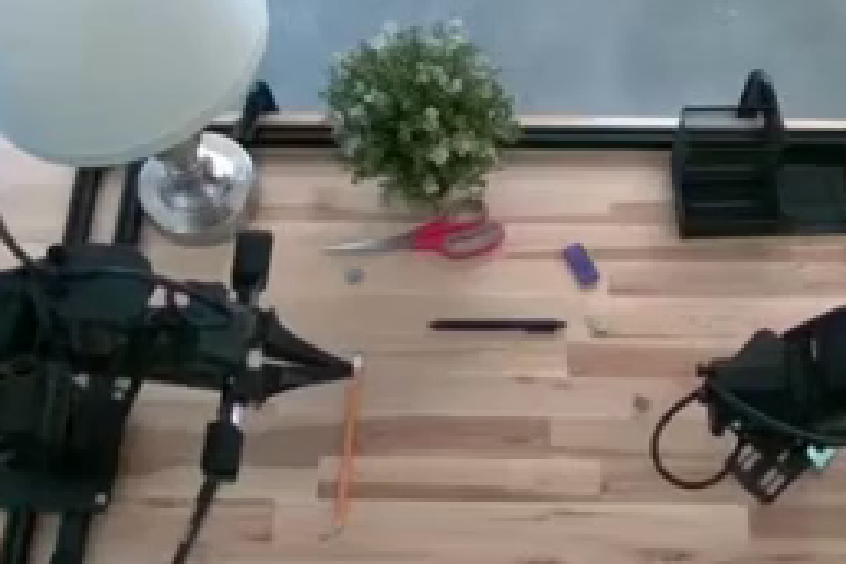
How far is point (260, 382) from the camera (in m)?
0.775
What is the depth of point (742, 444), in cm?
93.4
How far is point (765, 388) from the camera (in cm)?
82.7
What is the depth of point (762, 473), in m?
0.922
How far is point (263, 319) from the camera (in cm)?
79.5
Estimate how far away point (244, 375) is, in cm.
77.5
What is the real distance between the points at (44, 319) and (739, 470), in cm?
58.1
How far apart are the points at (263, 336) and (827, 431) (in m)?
0.470
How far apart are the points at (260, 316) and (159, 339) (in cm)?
7.9
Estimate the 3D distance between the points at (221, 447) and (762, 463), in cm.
46.8
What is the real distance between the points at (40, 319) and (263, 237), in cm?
16.7
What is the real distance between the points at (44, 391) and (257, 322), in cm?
25.0
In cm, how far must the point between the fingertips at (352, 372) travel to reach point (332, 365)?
1.8
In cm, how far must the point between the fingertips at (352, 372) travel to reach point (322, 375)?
2.6
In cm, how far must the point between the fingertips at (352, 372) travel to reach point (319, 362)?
2.8
